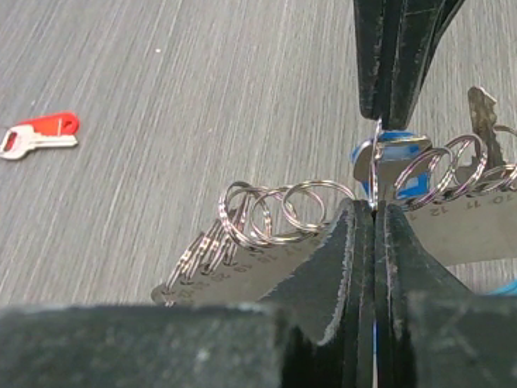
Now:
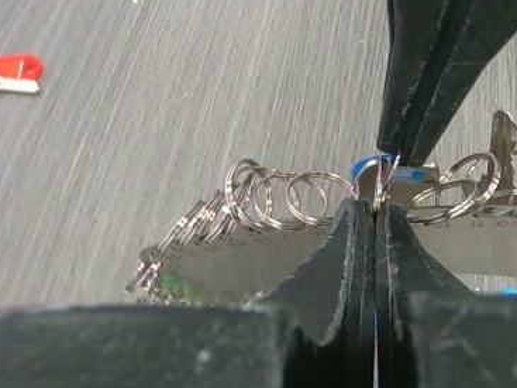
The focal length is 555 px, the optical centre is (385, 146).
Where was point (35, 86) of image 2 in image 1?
[74, 140]
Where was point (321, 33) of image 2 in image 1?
[333, 56]
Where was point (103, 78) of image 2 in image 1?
[134, 125]
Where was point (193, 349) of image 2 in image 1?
on the gripper
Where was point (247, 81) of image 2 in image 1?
[266, 110]
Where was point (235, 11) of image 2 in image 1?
[251, 47]
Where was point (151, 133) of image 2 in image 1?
[180, 170]
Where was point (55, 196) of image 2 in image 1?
[97, 239]
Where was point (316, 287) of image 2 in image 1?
on the gripper
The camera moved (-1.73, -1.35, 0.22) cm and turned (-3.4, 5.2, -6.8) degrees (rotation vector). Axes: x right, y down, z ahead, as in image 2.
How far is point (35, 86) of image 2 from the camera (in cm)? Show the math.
In image 1: (74, 140)
Lens distortion: small
Without the rotation = (74, 140) rotated by (3.4, -5.2, 6.8) degrees = (8, 63)
Disparity in x = 8 - 35 = -27 px
Pixels from centre = 8 - 385 = -377 px
Depth = (focal length * move right - pixels from centre * move ahead) / disparity = (555 * (-1.73) - (-377) * 0.22) / (-27) = (-960.15 - (-82.94)) / (-27) = -877.21 / (-27) = 32.5 cm
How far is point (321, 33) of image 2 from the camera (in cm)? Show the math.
In image 1: (333, 56)
Lens distortion: small
Without the rotation = (333, 56) rotated by (3.4, -5.2, 6.8) degrees = (294, 12)
Disparity in x = 294 - 321 = -27 px
Pixels from centre = 294 - 385 = -91 px
Depth = (focal length * move right - pixels from centre * move ahead) / disparity = (555 * (-1.73) - (-91) * 0.22) / (-27) = (-960.15 - (-20.02)) / (-27) = -940.13 / (-27) = 34.8 cm
